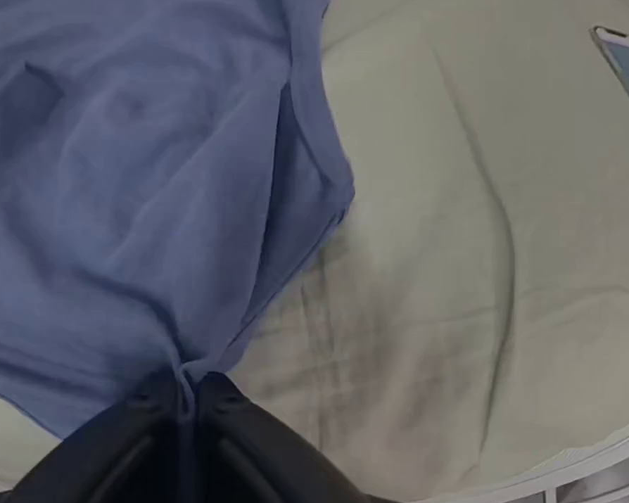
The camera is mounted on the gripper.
If I'm looking through this camera, how far away is the spot at (376, 471)?
A) 0.073 m B) 0.139 m
B) 0.139 m
What's the depth to the spot at (39, 406)?
A) 0.216 m B) 0.120 m
B) 0.120 m
Which one is deeper in the image, the spot at (103, 20) or the spot at (362, 242)?
A) the spot at (103, 20) B) the spot at (362, 242)
A) the spot at (103, 20)
What is the Euclidean distance between the spot at (103, 20) and the spot at (395, 33)?
A) 0.105 m B) 0.195 m C) 0.056 m
B) 0.195 m
What's the range from the camera to the spot at (395, 33)?
A) 0.431 m B) 0.236 m
B) 0.236 m
Judging from the image, how far is the spot at (435, 175) from the spot at (376, 471)?
A) 0.132 m B) 0.221 m
A) 0.132 m
